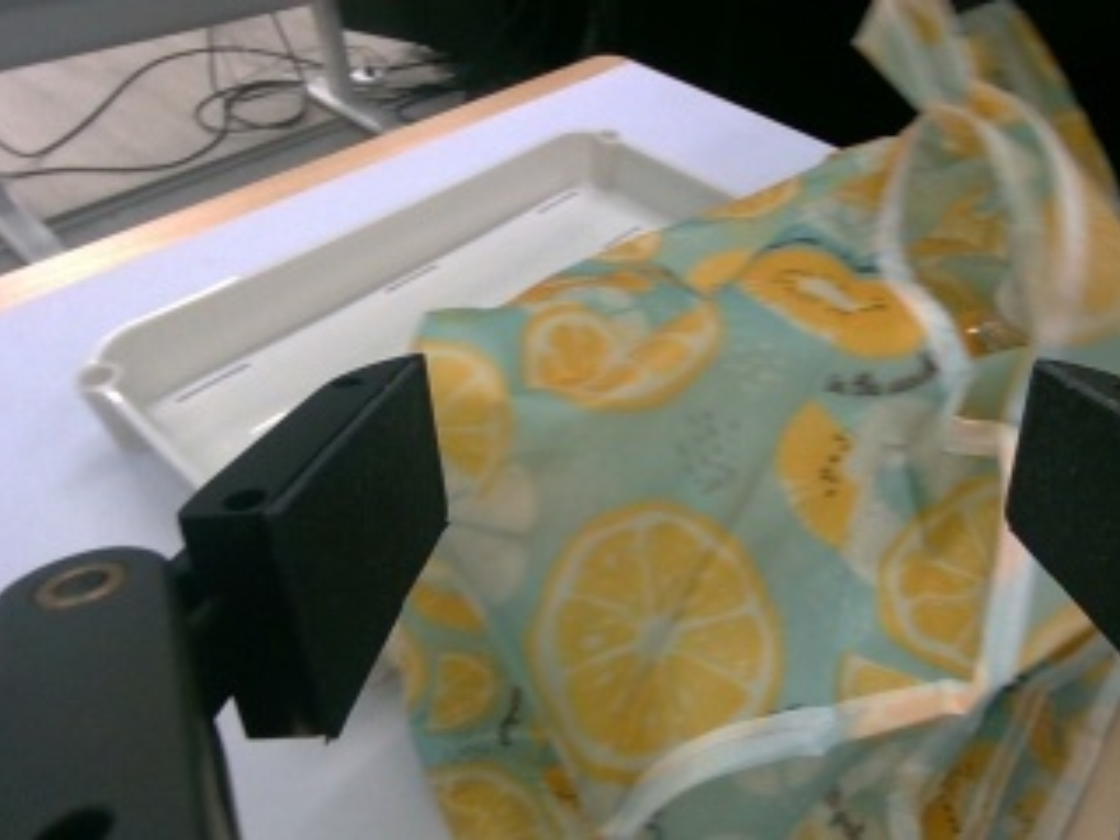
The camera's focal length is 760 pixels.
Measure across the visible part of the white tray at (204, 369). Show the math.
Physical size ≈ 32.2 cm
Opposite edges: (112, 432), (633, 150)
Apparent size = √((633 - 112)² + (432 - 150)²) = 592 px
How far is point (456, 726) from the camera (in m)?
0.221
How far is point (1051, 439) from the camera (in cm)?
9.9
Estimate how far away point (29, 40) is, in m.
1.363
